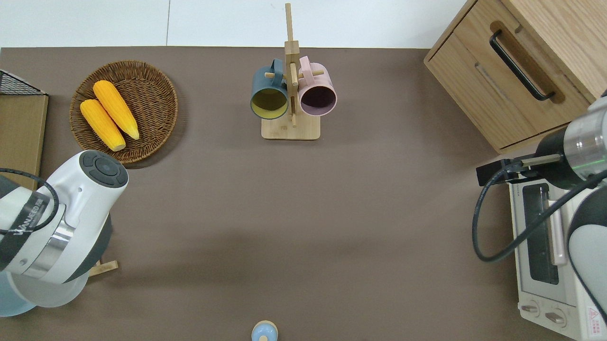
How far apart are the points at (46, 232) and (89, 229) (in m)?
0.04
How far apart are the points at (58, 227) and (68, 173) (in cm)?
7.5
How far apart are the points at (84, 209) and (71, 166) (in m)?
0.06
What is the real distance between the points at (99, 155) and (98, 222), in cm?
9.6
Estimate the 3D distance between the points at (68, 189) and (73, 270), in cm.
10.6
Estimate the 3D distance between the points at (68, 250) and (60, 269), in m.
0.03
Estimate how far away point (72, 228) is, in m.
0.41
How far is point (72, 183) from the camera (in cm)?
43.4
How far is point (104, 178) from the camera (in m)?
0.45
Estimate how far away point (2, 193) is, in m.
0.37
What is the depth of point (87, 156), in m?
0.45
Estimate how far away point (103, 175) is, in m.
0.45
